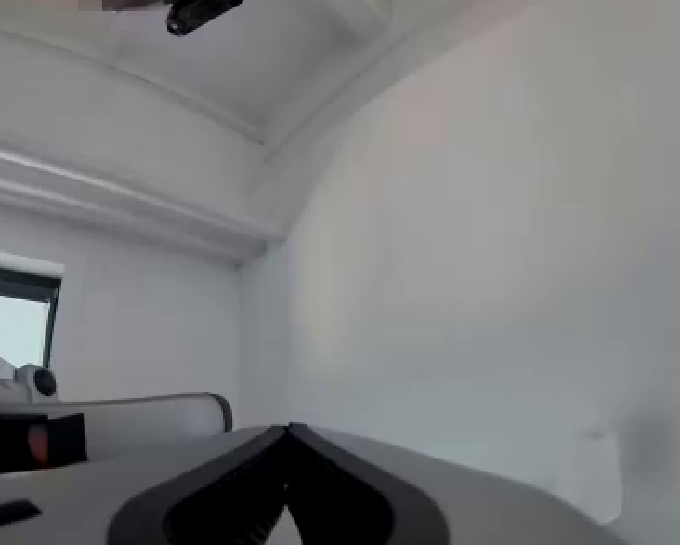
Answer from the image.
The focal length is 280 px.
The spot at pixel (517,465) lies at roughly 65 cm from the camera.
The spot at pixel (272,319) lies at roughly 148 cm from the camera.
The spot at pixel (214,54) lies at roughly 167 cm from the camera.
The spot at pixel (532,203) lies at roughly 80 cm from the camera.
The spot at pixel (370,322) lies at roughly 108 cm from the camera.
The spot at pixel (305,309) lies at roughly 133 cm from the camera.
